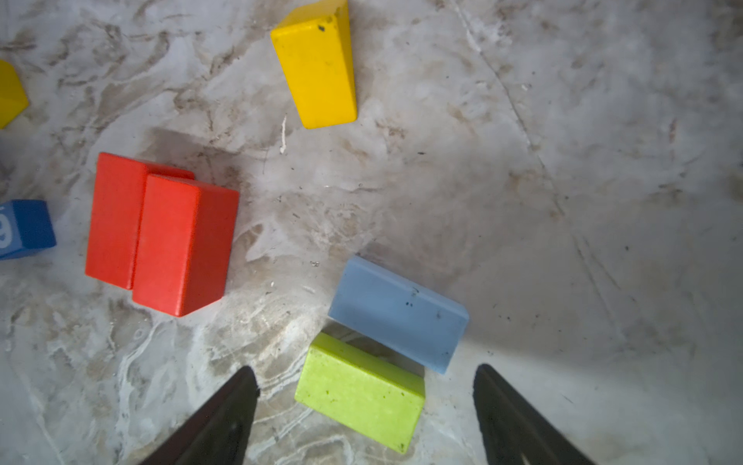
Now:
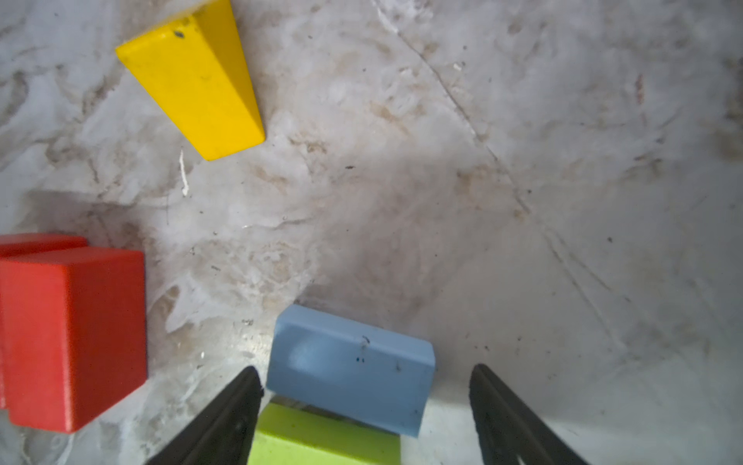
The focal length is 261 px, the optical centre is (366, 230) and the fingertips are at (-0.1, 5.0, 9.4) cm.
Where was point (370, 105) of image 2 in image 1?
[447, 106]
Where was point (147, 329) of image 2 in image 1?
[230, 255]
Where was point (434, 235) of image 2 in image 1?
[481, 220]
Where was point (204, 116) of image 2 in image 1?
[317, 92]
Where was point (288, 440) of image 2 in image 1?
[338, 359]
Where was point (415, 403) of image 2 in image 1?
[447, 346]
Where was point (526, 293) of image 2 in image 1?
[549, 279]
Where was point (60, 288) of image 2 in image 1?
[192, 205]
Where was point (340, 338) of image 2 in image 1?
[396, 285]
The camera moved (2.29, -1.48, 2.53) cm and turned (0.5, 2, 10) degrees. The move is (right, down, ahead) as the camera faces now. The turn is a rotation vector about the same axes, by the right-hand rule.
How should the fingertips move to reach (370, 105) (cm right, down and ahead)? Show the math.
Same point in image 1: (447, 106)
Lens distortion: small
With the camera's turn undone = (447, 106) rotated by (-0.5, -2, -10) degrees = (415, 99)
Disparity in x = 415 − 370 = 45 px
Pixels from centre = 415 − 366 = 49 px
Depth = (focal length × move right − pixels from centre × move ahead) / disparity = (261 × 2.29 − 49 × 2.53) / 45 = (597.69 − 123.97) / 45 = 473.72 / 45 = 10.5 cm
Right of the camera ≈ 0.2 cm
Down from the camera ≈ -4.7 cm
From the fingertips = (right, down, depth) − fingertips = (0.2, -4.7, 10.5) − (-0.1, 5.0, 9.4) = (0.3, -9.7, 1.1) cm
Between the fingers? no
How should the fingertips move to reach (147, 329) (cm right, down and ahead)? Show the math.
Same point in image 1: (230, 255)
Lens distortion: small
With the camera's turn undone = (230, 255) rotated by (-0.5, -2, -10) degrees = (225, 282)
Disparity in x = 225 − 147 = 78 px
Pixels from centre = 225 − 366 = -141 px
Depth = (focal length × move right − pixels from centre × move ahead) / disparity = (261 × 2.29 − (-141) × 2.53) / 78 = (597.69 − (-356.73)) / 78 = 954.42 / 78 = 12.2 cm
Right of the camera ≈ -10.3 cm
Down from the camera ≈ 4.3 cm
From the fingertips = (right, down, depth) − fingertips = (-10.3, 4.3, 12.2) − (-0.1, 5.0, 9.4) = (-10.2, -0.7, 2.8) cm
Between the fingers? no
